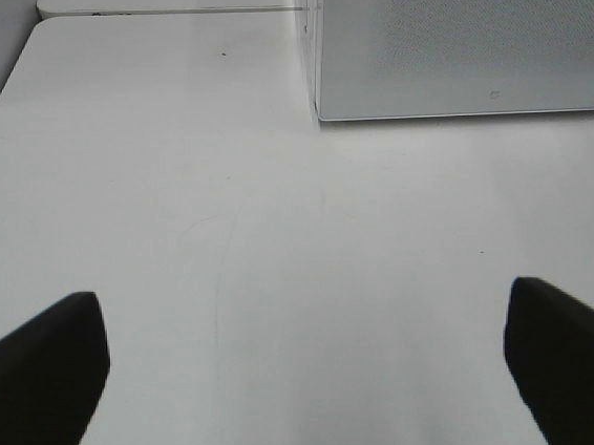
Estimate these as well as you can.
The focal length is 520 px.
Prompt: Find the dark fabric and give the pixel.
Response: not in frame

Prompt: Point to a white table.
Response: x=237, y=189

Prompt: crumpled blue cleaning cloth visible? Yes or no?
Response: no

